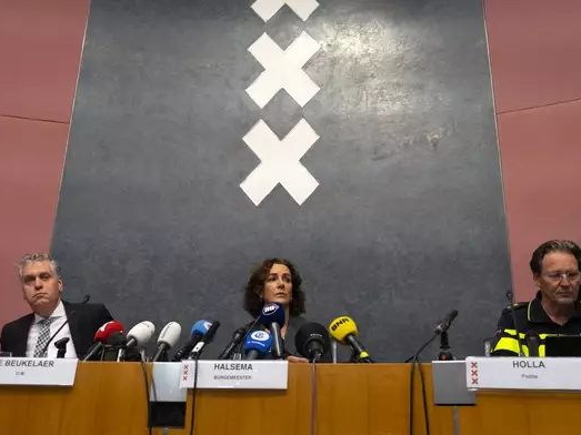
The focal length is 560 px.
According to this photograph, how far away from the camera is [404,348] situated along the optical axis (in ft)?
9.68

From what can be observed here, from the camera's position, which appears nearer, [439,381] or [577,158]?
[439,381]

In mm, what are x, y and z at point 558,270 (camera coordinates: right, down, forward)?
(1003, 198, 2074)

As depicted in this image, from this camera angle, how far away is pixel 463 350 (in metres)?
2.89

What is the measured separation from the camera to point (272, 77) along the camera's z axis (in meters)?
3.69

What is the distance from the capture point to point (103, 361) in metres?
1.73

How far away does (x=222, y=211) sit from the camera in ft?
11.1

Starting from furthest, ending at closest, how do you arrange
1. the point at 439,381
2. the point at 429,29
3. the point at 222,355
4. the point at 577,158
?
the point at 429,29
the point at 577,158
the point at 222,355
the point at 439,381

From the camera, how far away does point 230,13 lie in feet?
12.7

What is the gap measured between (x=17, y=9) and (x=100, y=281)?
1.96 m

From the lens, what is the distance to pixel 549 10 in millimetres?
3462

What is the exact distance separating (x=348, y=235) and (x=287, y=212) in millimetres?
391

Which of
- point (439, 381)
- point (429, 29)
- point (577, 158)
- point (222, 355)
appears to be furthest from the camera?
point (429, 29)

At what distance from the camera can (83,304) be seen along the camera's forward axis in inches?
105

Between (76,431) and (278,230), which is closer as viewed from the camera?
(76,431)

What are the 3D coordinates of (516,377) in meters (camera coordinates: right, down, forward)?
(0.56, 0.40, 1.39)

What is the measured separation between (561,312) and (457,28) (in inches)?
86.4

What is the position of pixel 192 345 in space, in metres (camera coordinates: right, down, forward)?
(-0.33, 0.44, 1.94)

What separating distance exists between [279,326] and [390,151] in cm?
176

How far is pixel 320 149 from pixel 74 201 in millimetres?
1506

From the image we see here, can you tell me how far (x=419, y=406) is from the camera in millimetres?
1458

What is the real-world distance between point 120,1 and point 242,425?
333 cm
